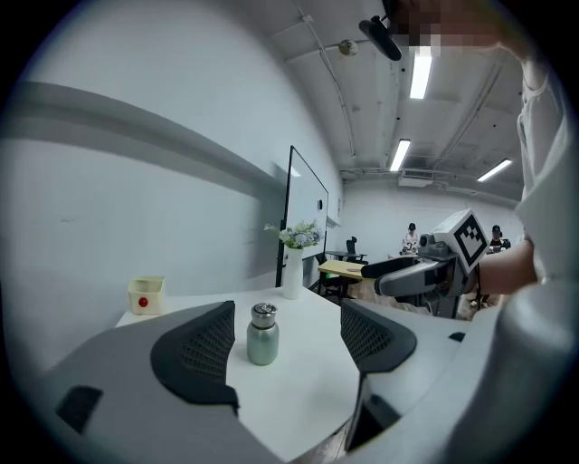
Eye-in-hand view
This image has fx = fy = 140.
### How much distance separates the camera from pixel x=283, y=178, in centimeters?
120.8 centimeters

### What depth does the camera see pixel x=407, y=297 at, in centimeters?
13.7 centimeters

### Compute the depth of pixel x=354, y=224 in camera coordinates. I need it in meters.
4.646 meters

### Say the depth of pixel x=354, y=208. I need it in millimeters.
4668 millimeters

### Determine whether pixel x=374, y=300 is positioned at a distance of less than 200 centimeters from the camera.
No

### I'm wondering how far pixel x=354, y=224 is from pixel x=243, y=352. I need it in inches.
198.7 inches

